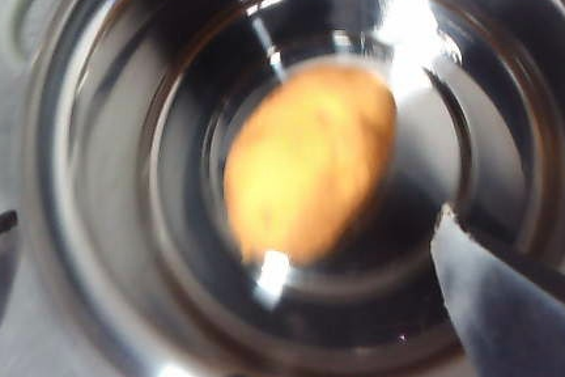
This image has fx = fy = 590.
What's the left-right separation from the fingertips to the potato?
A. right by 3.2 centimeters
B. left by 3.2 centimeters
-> A
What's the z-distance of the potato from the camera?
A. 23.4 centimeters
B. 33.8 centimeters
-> A
